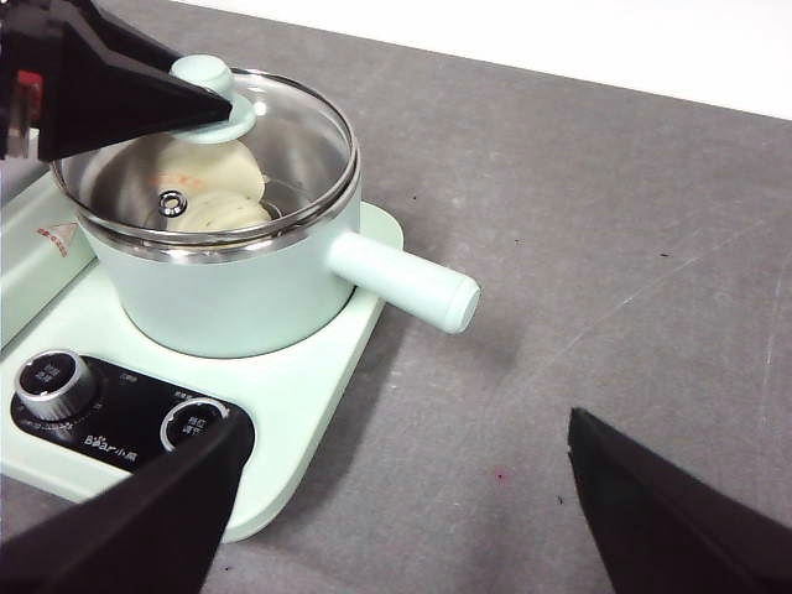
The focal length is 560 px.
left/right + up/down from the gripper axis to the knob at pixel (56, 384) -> To line the gripper up with the knob at pixel (56, 384) in its own frame, it should move 17.8 centimetres to the left and 7.3 centimetres down.
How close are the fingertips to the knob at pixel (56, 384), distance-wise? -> It's 24.2 centimetres.
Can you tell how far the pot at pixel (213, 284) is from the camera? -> It's 27.8 centimetres away.
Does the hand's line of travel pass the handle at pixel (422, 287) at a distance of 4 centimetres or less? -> yep
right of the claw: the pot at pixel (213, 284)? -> nope
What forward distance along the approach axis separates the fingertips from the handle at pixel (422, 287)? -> Approx. 16.3 centimetres.
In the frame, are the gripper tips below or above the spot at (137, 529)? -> The gripper tips appear above the spot at (137, 529) in the frame.
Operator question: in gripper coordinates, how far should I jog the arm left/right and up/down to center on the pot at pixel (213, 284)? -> The in-plane displacement from the gripper axis to the pot at pixel (213, 284) amounts to 9.6 centimetres to the left and 2.3 centimetres down.
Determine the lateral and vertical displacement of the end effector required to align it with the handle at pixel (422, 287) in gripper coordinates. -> It's 0.8 centimetres to the right and 2.7 centimetres down.
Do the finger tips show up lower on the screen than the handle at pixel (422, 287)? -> Yep.
